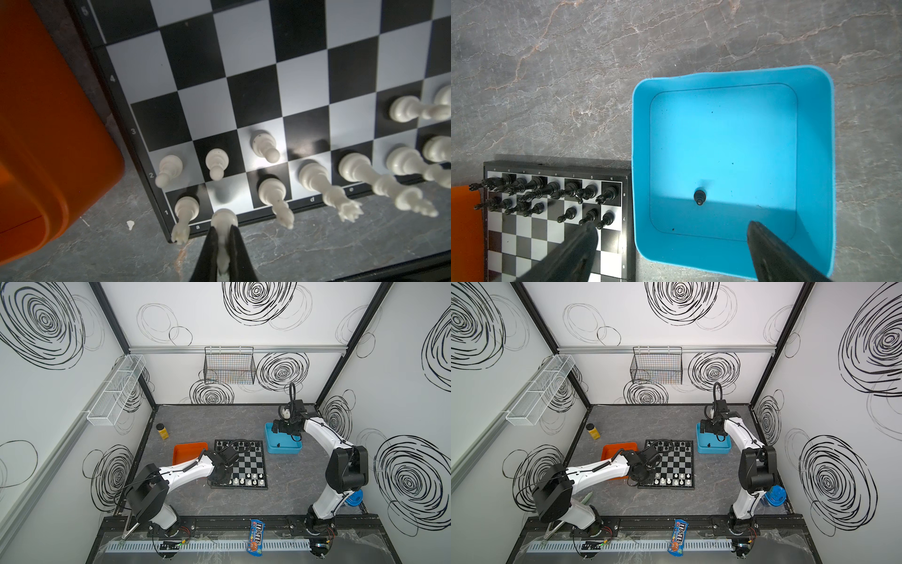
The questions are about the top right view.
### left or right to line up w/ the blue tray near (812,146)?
right

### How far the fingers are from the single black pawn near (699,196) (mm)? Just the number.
111

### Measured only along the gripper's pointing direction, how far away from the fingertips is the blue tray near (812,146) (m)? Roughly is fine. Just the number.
0.08

